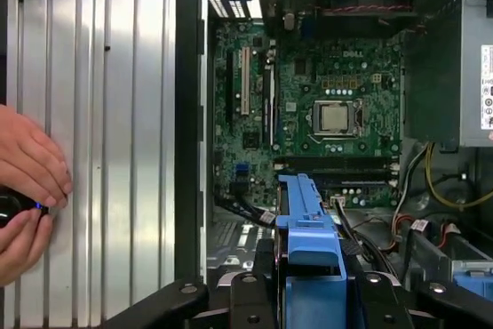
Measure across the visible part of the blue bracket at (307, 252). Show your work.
Physical size ≈ 1.9 cm
Opposite edges: (288, 254), (340, 249)
Size in pixels = √((340 - 288)² + (254 - 249)²) = 52 px
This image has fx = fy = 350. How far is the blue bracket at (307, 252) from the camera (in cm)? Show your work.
Distance from the camera = focal length × physical size / size in pixels = 350 × 1.9 / 52 = 12.8 cm
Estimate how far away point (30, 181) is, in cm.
43.7
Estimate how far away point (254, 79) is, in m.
0.459
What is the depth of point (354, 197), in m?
0.461
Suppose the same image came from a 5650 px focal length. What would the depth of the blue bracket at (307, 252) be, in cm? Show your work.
Distance from the camera = focal length × physical size / size in pixels = 5650 × 1.9 / 52 = 206.4 cm
